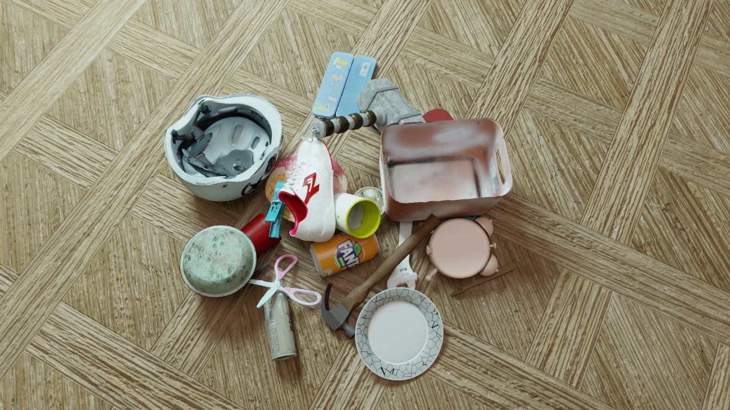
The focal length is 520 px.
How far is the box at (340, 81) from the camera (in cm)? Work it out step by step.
Edges: (351, 54), (328, 118)
Real size ≈ 17.6 cm
Size in the image = √((351 − 328)² + (118 − 54)²) = 68 px
Distance = focal length × real size ÷ size in the image = 520 × 17.6 ÷ 68 = 134.6 cm
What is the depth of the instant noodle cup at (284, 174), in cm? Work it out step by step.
Edges: (269, 202), (338, 163)
Real size ≈ 18.2 cm
Size in the image = √((338 − 269)² + (202 − 163)²) = 79 px
Distance = focal length × real size ÷ size in the image = 520 × 18.2 ÷ 79 = 119.8 cm
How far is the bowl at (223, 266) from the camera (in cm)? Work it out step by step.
Edges: (179, 261), (256, 261)
Real size ≈ 15.7 cm
Size in the image = 256 − 179 = 77 px
Distance = focal length × real size ÷ size in the image = 520 × 15.7 ÷ 77 = 106.0 cm
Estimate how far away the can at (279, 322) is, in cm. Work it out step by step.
Edges: (276, 293), (286, 358)
Real size ≈ 13.9 cm
Size in the image = √((286 − 276)² + (358 − 293)²) = 66 px
Distance = focal length × real size ÷ size in the image = 520 × 13.9 ÷ 66 = 109.5 cm
